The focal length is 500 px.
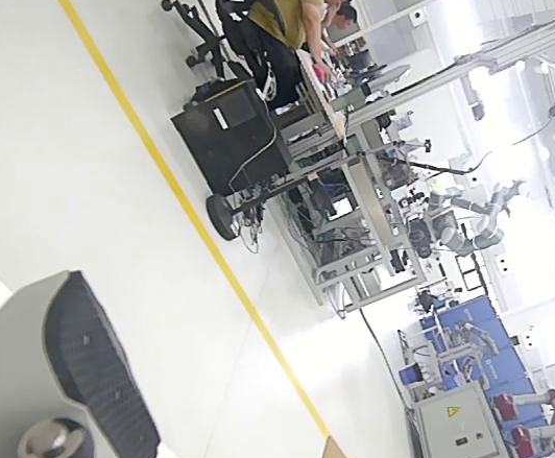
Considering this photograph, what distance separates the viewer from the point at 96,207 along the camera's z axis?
181.9 centimetres

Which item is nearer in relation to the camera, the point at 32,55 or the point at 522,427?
the point at 32,55

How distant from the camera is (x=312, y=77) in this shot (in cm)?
286.4

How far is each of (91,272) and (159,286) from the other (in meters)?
0.341

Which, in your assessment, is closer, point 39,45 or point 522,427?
point 39,45

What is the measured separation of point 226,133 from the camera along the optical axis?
107.60 inches

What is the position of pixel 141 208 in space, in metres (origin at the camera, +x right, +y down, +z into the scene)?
(-0.527, -0.077, 2.096)

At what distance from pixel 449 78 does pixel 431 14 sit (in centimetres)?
326.2

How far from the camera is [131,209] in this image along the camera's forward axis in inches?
79.62

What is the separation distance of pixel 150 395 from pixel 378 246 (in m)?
2.739

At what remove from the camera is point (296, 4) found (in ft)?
10.431

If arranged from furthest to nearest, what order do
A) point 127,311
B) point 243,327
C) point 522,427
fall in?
1. point 522,427
2. point 243,327
3. point 127,311

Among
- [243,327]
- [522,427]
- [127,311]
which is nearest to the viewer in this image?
[127,311]

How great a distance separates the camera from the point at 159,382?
66.13 inches

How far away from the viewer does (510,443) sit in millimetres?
4566

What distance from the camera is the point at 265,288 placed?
3.006 meters

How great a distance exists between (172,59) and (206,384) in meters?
2.060

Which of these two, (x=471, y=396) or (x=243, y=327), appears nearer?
(x=243, y=327)

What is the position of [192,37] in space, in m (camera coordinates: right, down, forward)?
(-0.578, -1.329, 3.782)

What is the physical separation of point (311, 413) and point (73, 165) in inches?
70.67

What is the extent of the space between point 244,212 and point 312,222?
151.3 cm

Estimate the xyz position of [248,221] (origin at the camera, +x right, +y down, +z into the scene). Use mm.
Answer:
(-166, -41, 3083)

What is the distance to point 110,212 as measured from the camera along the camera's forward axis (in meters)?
1.883
